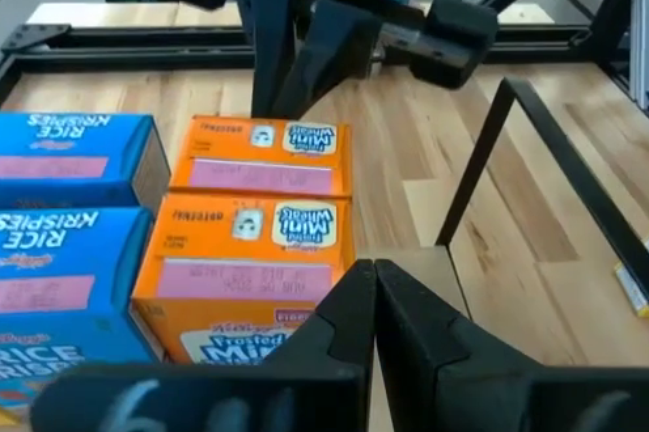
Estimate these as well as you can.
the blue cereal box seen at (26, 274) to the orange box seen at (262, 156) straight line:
0.088 metres.
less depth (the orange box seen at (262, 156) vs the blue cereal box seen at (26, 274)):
The blue cereal box.
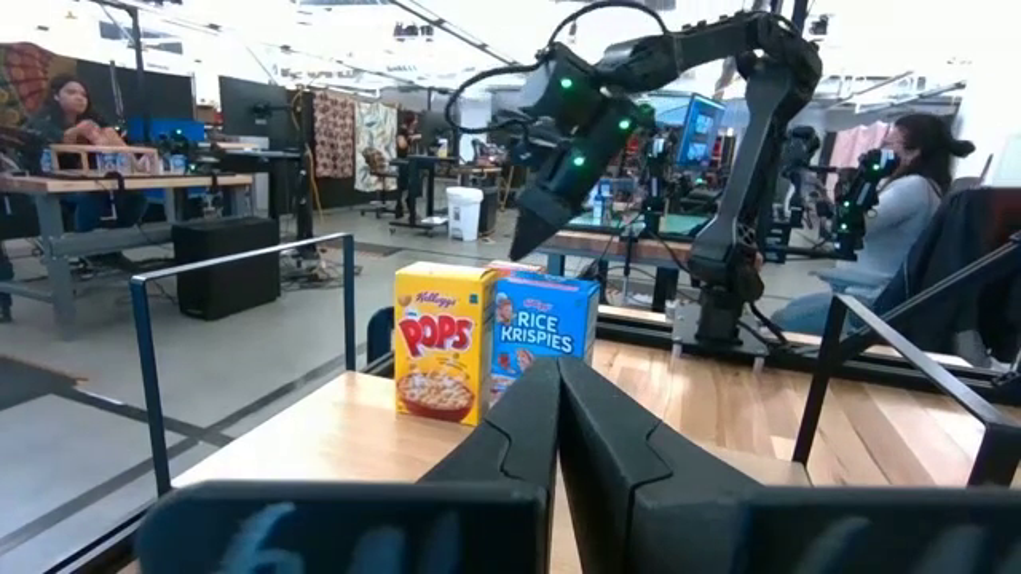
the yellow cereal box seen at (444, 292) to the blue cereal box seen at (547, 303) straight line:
0.079 metres.
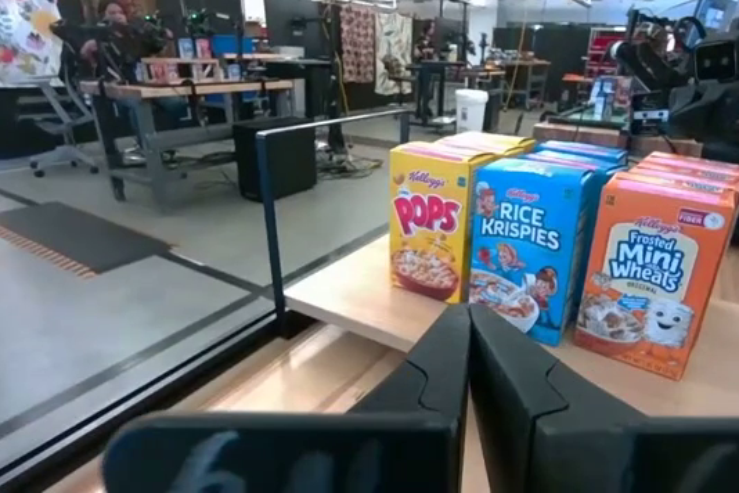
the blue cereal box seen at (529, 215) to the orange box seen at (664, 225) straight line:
0.081 metres.
